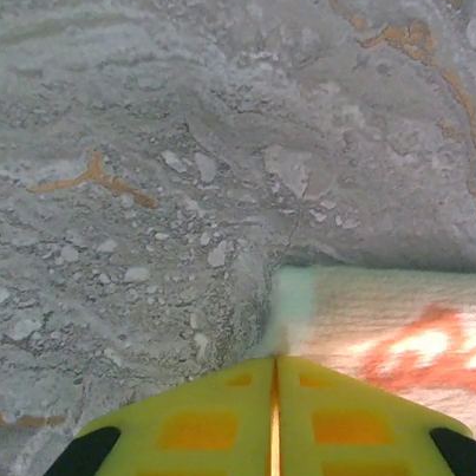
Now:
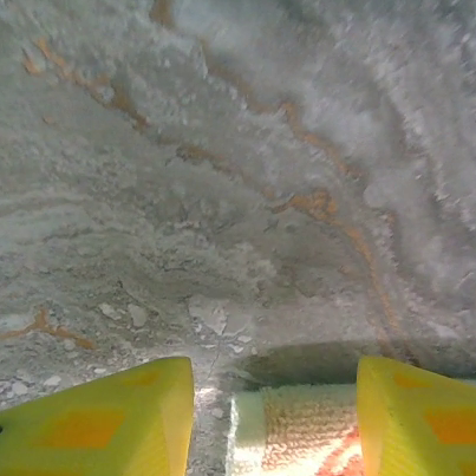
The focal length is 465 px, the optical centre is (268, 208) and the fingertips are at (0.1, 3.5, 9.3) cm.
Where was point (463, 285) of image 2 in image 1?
out of view
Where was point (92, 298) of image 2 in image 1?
[154, 143]
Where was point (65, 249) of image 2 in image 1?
[123, 80]
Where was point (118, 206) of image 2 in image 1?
[185, 28]
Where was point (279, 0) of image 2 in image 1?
out of view
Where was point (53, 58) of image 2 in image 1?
out of view
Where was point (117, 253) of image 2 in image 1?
[183, 87]
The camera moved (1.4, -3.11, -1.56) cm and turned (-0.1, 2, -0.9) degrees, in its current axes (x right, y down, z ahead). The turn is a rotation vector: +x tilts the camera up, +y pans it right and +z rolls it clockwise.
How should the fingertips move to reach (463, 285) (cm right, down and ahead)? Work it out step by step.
Same point in image 1: out of view, so can't triangulate
Depth by eye: about 11.8 cm
Right of the camera = (x - centre x) * depth / focal length = (463 - 268) * 11.8 / 465 = 4.9 cm
Down from the camera = (y - centre y) * depth / focal length = (285 - 208) * 11.8 / 465 = 2.0 cm
Offset = (right, down, depth) - fingertips = (4.9, 2.0, 11.8) - (0.1, 3.5, 9.3) = (4.8, -1.5, 2.5) cm
Between the fingers? no
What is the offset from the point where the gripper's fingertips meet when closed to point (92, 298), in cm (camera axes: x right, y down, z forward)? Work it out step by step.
Same point in image 1: (154, 143)
Lens distortion: small
Corrected for the turn = (154, 143) rotated by (0.1, -2, 0.9) degrees = (138, 140)
Parallax in y = 140 - 298 = -158 px
Pixels from centre = 140 - 208 = -68 px
Depth = (focal length * move down - pixels from centre * move ahead) / parallax = (465 * (-3.11) - (-68) * (-1.56)) / (-158) = (-1446.15 - 106.08) / (-158) = -1552.23 / (-158) = 9.8 cm
Right of the camera = (x - centre x) * depth / focal length = (92 - 268) * 9.8 / 465 = -3.7 cm
Down from the camera = (y - centre y) * depth / focal length = (298 - 208) * 9.8 / 465 = 1.9 cm
Offset = (right, down, depth) - fingertips = (-3.7, 1.9, 9.8) - (0.1, 3.5, 9.3) = (-3.8, -1.6, 0.5) cm
Between the fingers? maybe
